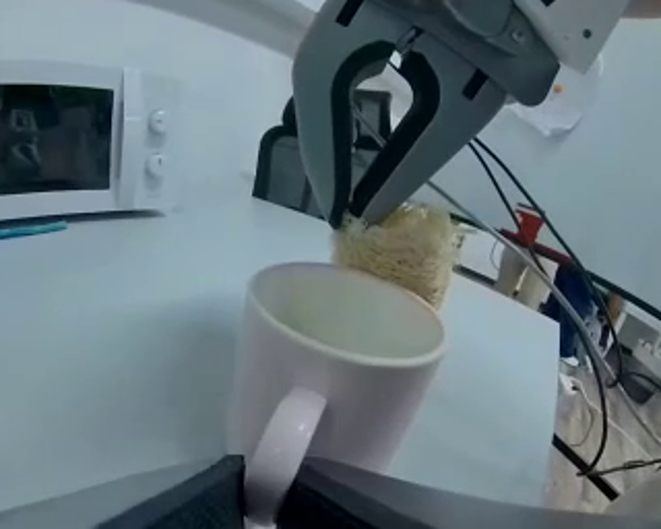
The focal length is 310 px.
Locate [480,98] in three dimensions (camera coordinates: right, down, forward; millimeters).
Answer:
(71, -77, 138)

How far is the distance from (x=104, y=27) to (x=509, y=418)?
3.716 feet

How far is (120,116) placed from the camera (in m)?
0.396

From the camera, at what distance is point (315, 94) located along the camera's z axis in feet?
0.476

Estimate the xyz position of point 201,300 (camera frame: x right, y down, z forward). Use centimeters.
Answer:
(-12.2, 3.3, 27.8)

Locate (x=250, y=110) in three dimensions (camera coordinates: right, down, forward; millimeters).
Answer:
(-267, -569, 1072)

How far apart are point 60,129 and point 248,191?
71.5 cm

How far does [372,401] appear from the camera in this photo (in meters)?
0.111

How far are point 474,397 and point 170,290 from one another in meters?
0.296

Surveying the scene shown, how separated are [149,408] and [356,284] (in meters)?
0.135

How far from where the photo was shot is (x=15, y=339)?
0.481 ft

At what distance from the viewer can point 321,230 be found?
693 mm

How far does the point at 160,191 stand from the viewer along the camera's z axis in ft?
1.632

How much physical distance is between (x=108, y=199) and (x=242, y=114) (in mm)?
757

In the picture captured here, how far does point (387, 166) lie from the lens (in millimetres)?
160

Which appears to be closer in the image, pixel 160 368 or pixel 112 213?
pixel 160 368

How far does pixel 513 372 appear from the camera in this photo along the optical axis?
30.6 cm

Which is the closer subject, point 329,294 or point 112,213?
point 329,294

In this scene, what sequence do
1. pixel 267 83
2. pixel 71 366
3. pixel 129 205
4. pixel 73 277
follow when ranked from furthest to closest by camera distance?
1. pixel 267 83
2. pixel 129 205
3. pixel 73 277
4. pixel 71 366

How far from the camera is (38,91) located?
0.291 meters

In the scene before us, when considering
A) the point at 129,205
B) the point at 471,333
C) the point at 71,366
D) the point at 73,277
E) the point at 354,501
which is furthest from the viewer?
the point at 129,205

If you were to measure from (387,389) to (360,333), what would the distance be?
47 millimetres

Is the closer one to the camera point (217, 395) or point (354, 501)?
point (354, 501)
